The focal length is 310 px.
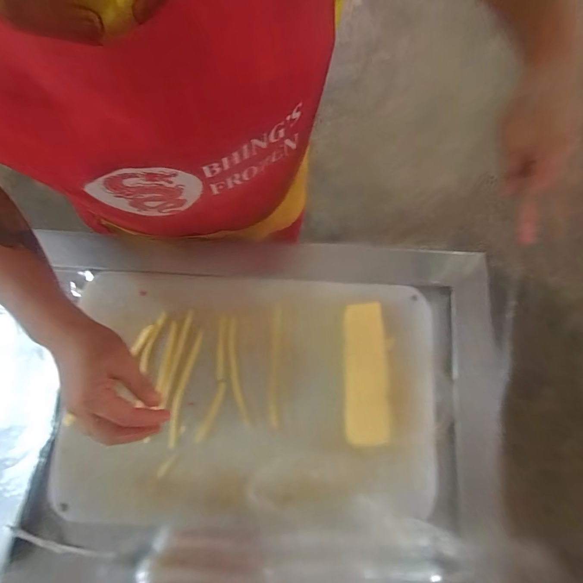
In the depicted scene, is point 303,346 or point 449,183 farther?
point 449,183

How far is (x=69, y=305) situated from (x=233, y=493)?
0.273m

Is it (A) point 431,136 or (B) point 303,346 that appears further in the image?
(A) point 431,136

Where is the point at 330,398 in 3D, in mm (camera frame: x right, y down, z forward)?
(47, 129, 373)

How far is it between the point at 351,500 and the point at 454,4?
1.838m

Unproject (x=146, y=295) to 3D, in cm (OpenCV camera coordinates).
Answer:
(-19.2, 0.5, 40.8)

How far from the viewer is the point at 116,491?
356 millimetres

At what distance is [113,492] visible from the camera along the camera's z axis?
0.355 meters

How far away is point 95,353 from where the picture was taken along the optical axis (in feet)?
0.947

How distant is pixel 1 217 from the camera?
298 mm

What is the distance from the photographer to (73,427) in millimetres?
368

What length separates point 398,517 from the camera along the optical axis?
0.344 meters

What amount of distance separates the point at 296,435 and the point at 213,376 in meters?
0.123

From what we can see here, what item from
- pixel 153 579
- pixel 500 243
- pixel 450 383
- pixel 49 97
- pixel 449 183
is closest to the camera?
pixel 49 97

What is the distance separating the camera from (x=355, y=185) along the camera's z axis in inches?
54.05

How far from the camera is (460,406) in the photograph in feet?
1.271

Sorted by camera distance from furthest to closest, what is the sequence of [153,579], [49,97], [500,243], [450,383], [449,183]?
[449,183], [500,243], [450,383], [153,579], [49,97]

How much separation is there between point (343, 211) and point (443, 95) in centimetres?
68.7

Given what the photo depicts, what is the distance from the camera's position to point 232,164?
0.261m

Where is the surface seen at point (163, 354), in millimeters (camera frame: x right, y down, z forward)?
(-160, 79, 386)

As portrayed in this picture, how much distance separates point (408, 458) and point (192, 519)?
0.846 ft

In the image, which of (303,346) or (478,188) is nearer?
(303,346)

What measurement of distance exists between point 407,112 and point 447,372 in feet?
4.595
